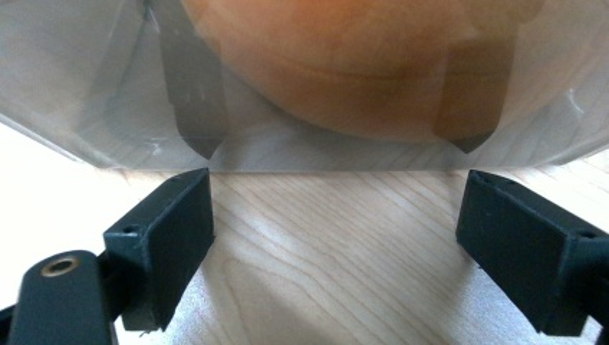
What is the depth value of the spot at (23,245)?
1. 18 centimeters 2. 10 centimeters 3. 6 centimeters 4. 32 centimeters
2. 10 centimeters
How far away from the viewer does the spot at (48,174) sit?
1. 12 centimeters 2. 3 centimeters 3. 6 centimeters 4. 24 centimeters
1. 12 centimeters
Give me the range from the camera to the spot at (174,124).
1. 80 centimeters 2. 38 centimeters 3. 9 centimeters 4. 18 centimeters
3. 9 centimeters
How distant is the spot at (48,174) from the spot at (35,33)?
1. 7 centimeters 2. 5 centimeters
1. 7 centimeters
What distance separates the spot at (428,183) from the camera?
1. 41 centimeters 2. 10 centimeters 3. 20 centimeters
2. 10 centimeters
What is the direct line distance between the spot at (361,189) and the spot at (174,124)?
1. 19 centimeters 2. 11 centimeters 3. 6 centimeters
3. 6 centimeters
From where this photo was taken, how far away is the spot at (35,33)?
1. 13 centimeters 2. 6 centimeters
2. 6 centimeters
